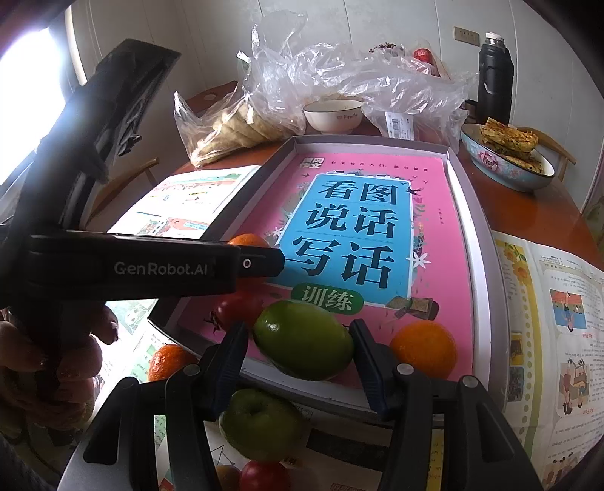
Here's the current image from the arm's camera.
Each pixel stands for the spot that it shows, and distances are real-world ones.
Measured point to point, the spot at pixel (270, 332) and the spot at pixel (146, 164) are 101.9cm apart.
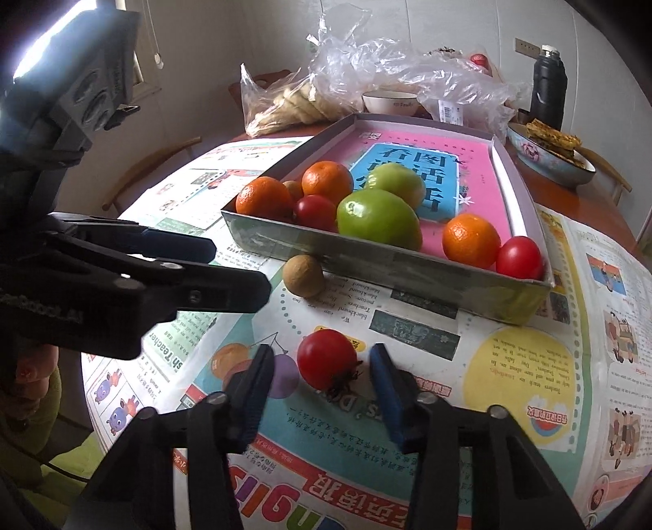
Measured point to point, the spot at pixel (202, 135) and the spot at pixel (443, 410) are 125.4cm apart.
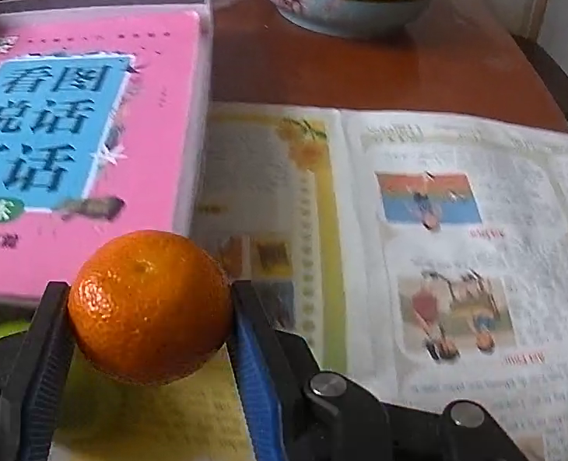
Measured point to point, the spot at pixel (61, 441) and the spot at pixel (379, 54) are 36.7cm apart.
